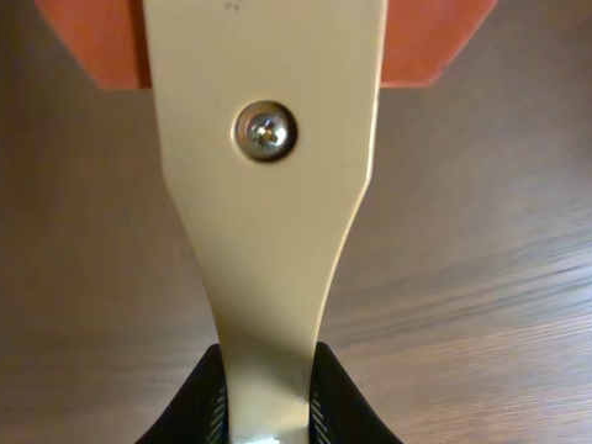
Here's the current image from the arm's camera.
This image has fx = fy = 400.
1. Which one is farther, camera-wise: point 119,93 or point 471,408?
I think point 471,408.
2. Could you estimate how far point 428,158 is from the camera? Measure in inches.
Somewhere near 7.9 inches.
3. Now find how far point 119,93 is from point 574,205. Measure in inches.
About 9.2 inches, straight-line.
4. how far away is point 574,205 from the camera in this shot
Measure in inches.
Depth: 8.1 inches.
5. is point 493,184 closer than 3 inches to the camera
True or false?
false
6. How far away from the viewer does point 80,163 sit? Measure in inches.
It's 8.3 inches away.
